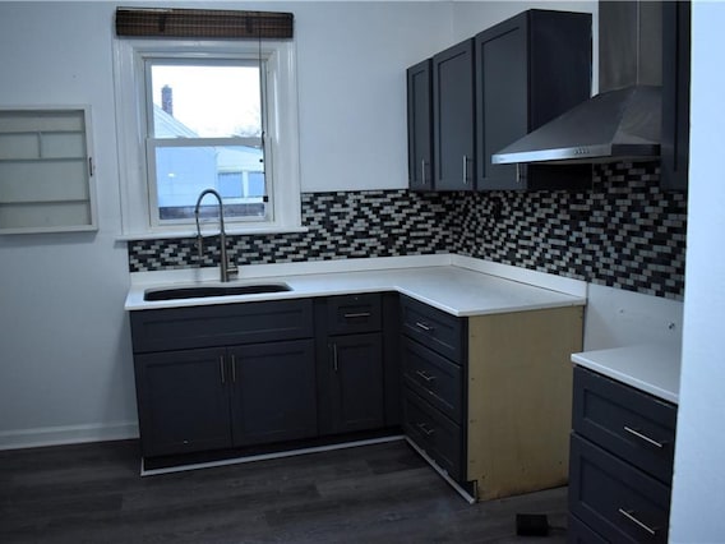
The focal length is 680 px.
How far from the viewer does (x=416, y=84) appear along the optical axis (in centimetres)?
388

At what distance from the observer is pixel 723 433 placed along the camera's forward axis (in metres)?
0.85

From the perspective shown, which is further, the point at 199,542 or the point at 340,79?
the point at 340,79

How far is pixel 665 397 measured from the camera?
71.4 inches

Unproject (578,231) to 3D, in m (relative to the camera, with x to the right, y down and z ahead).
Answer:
(0.96, -0.18, 3.05)

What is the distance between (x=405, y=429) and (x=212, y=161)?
1825mm

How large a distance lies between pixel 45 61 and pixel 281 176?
1.36 m

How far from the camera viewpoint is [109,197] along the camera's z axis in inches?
143

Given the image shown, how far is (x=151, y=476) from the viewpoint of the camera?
326 cm

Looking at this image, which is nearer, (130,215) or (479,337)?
(479,337)

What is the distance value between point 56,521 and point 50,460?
0.73 meters

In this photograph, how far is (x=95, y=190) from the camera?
360cm

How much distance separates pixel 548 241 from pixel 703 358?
2452 mm

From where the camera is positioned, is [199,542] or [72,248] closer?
[199,542]

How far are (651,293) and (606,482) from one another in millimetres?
851

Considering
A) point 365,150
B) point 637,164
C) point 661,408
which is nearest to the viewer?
point 661,408

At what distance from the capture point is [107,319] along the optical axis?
3708 mm

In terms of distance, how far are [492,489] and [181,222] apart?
7.14 ft

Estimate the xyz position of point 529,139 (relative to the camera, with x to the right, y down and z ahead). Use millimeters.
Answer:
(632, -502, 2601)

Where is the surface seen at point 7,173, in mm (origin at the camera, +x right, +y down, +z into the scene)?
(-1842, -512, 3487)

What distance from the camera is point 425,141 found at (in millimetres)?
3802

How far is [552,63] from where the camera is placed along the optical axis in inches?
110

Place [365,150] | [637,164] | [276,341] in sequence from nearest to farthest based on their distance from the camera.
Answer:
[637,164]
[276,341]
[365,150]
